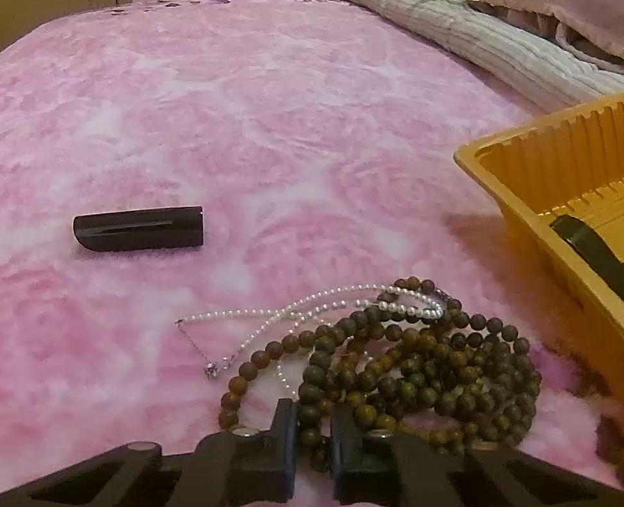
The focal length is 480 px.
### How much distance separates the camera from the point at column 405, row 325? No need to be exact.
0.21 m

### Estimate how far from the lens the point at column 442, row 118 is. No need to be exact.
0.50 m

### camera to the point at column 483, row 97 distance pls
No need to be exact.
0.59 m

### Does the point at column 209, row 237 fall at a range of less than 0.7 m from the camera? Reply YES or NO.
YES

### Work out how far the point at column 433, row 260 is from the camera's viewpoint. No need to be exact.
0.27 m

